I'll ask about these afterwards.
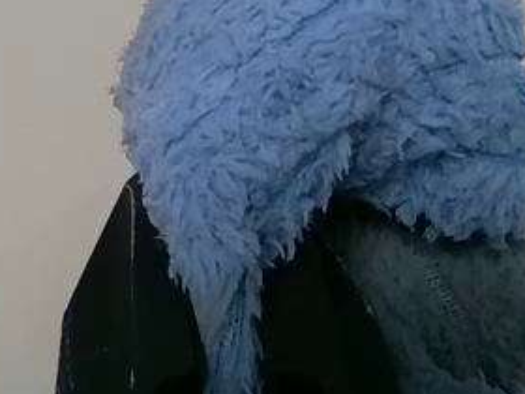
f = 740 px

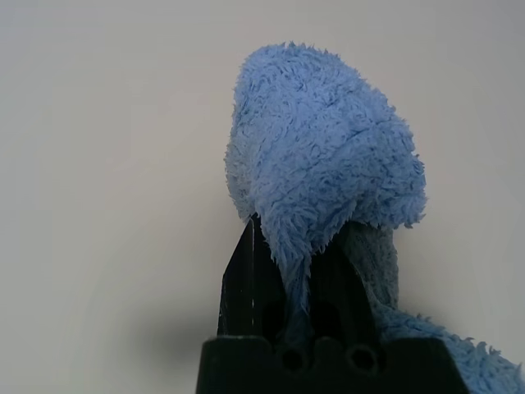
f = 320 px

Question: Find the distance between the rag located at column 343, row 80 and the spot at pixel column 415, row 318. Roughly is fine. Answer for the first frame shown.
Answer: ~3cm

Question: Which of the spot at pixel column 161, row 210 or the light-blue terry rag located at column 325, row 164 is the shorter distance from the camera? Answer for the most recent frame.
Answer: The light-blue terry rag located at column 325, row 164 is the nearer one.

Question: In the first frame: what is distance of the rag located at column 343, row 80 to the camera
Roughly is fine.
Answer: It's 9cm away.

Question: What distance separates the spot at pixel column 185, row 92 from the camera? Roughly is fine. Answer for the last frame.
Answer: The depth is 15cm.

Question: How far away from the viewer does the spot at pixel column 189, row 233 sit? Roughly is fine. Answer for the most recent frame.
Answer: That's 13cm.

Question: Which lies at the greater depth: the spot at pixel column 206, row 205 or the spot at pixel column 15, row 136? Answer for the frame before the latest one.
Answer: The spot at pixel column 15, row 136 is more distant.

